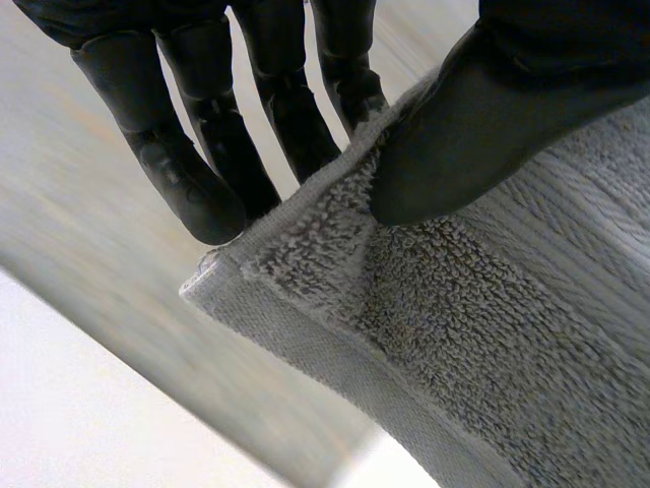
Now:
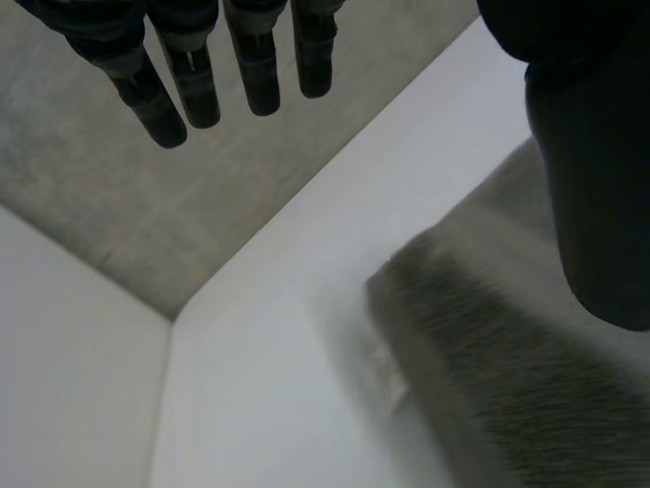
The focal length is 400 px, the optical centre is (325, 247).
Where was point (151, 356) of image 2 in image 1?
out of view
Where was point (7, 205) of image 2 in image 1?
[177, 396]
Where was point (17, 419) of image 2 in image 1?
out of view
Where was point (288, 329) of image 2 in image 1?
out of view
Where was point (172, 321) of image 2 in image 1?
out of view
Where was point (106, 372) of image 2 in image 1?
out of view
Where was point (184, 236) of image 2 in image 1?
[335, 415]
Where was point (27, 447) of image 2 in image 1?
out of view
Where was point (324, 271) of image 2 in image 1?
out of view
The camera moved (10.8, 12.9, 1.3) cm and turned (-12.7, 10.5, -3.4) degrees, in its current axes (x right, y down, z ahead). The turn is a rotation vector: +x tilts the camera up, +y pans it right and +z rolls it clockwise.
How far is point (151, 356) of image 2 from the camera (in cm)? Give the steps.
In image 1: out of view, so can't triangulate
Estimated depth ≈ 53.8 cm
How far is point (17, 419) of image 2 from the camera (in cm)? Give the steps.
In image 1: out of view, so can't triangulate
Estimated depth ≈ 34.0 cm
